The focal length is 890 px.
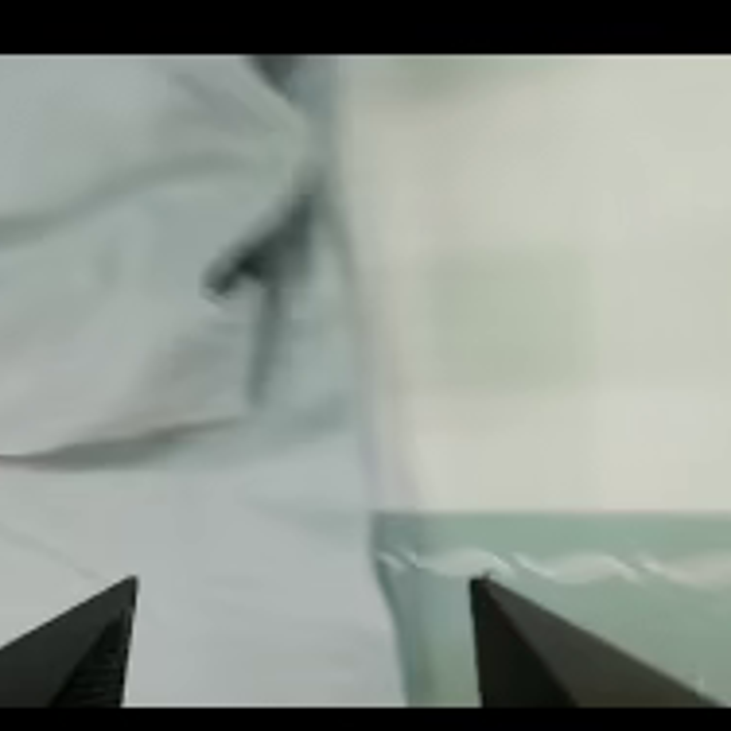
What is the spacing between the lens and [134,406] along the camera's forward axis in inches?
12.34

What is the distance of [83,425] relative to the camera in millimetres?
326

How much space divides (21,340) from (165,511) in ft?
0.270

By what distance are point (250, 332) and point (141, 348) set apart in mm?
44

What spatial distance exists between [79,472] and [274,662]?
108 millimetres

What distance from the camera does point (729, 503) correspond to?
25.3 cm

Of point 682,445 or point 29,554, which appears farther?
point 29,554

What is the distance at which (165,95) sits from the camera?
254mm

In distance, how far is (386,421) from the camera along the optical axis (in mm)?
280

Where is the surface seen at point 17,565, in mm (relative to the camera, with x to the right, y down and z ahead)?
(-152, 87, 375)

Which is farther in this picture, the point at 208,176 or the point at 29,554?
the point at 29,554

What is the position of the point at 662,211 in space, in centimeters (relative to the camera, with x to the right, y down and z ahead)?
(7.2, -3.7, 22.6)

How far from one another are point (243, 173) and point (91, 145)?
5.1cm

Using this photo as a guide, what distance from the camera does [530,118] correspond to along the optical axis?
0.227 m

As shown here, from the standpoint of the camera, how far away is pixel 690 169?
22.0 centimetres

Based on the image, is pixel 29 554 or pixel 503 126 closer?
pixel 503 126

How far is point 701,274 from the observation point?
229 mm

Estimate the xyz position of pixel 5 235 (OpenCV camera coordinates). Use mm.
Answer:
(-121, -44, 297)

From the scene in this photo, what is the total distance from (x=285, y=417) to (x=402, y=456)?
1.61 inches

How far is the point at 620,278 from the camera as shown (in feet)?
0.775

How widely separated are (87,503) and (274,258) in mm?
142
